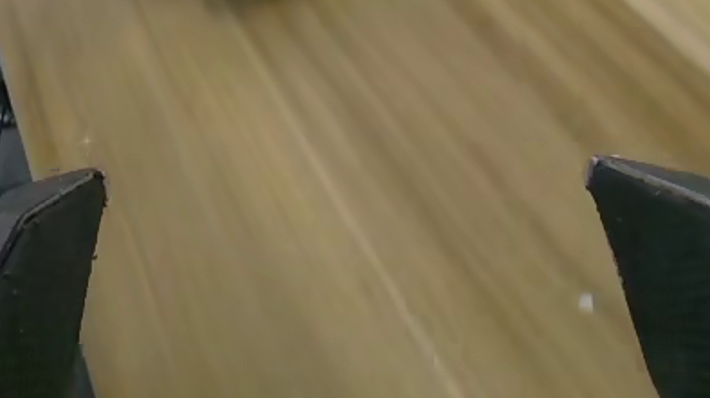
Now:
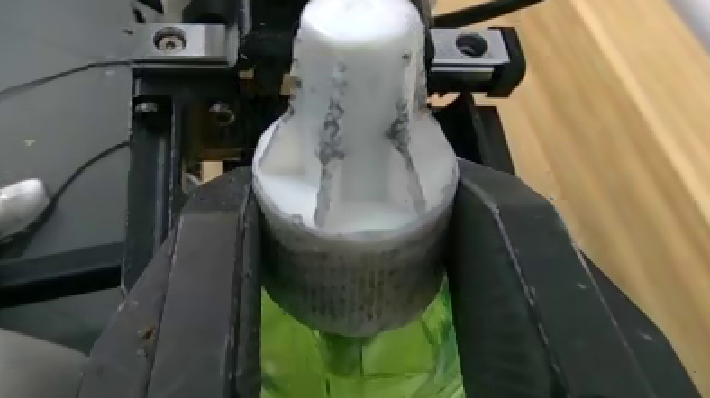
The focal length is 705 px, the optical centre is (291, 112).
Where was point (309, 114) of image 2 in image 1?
moved
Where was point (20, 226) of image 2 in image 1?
out of view
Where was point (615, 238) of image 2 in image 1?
out of view
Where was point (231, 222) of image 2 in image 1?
on the gripper
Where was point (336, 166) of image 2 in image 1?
moved
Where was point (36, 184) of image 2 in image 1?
out of view
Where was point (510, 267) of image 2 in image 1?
on the gripper
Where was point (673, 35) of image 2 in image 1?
out of view
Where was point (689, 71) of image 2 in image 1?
out of view
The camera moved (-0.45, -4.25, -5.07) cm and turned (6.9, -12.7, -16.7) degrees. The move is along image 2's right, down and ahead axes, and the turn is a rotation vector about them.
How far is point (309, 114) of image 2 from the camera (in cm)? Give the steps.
In image 1: it moved, so can't triangulate
Depth ≈ 8.2 cm
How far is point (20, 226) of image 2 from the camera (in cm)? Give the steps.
In image 1: out of view, so can't triangulate
Depth ≈ 115.4 cm
